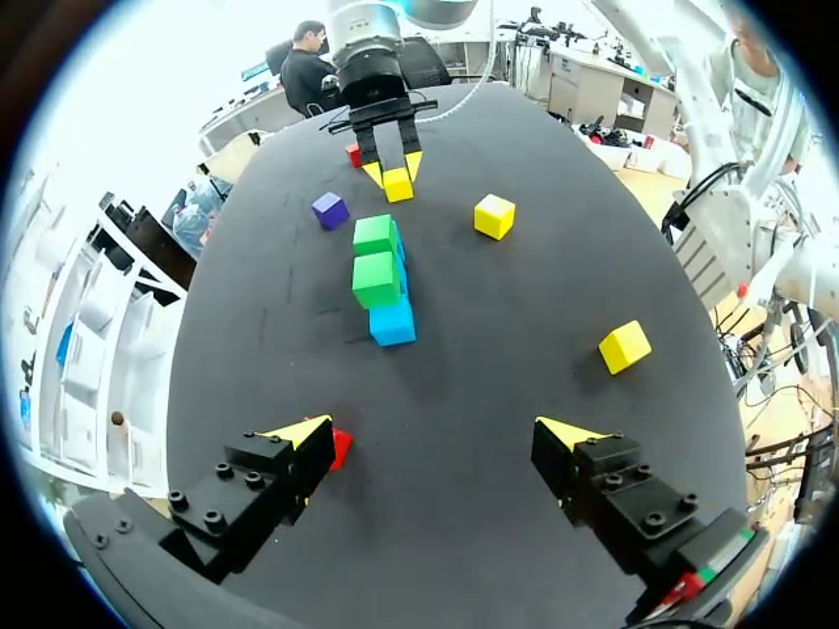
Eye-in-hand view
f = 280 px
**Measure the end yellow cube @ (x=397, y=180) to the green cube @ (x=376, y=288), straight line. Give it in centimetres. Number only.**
17.0

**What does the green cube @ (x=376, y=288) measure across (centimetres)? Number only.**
3.3

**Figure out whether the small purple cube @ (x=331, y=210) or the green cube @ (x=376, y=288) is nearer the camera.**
green cube

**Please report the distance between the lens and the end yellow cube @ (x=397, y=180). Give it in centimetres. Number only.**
28.8

